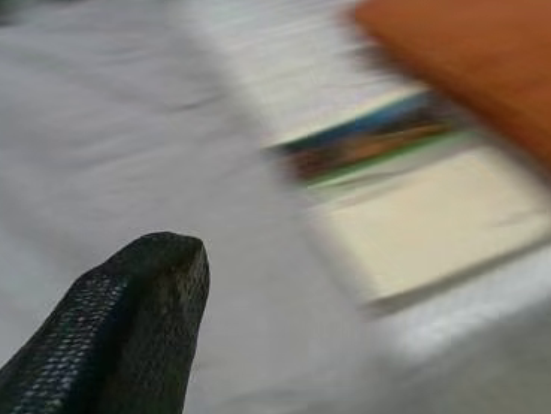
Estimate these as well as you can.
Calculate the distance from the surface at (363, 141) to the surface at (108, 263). 590 millimetres
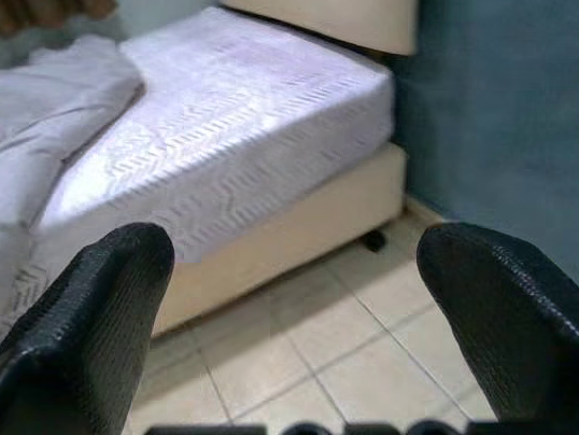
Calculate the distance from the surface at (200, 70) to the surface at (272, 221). 446 millimetres
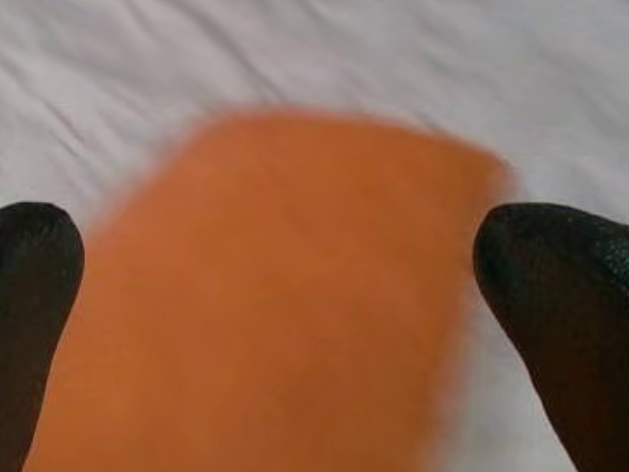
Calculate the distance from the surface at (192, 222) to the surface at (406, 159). 140 millimetres
